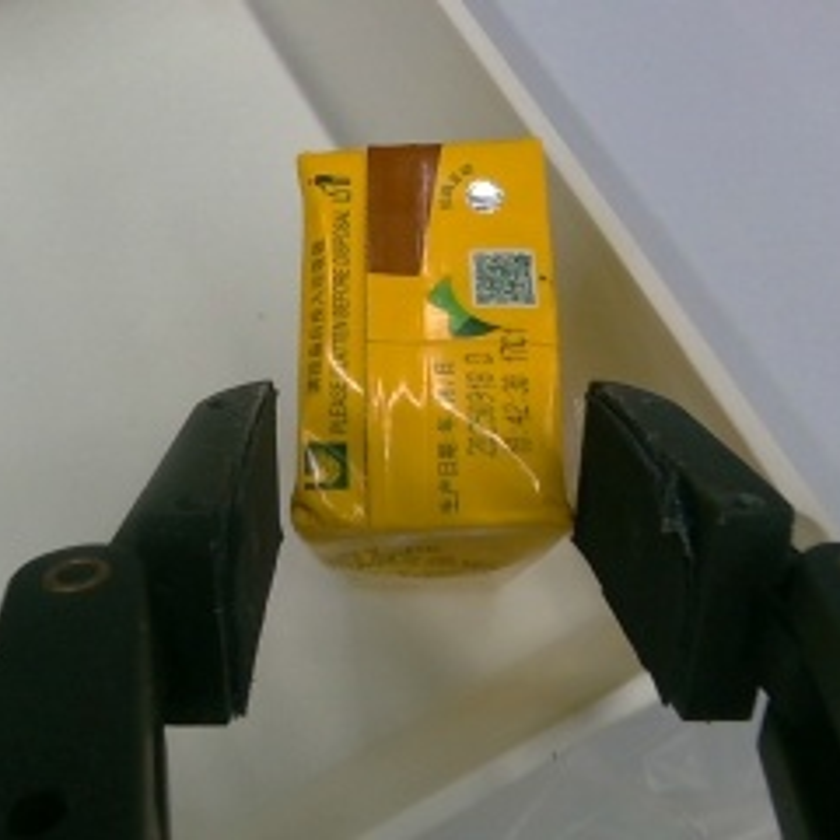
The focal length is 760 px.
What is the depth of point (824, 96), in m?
0.248
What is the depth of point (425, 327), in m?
0.112
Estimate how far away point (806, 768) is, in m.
0.066
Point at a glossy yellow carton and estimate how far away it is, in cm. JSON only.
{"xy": [428, 351], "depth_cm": 11.2}
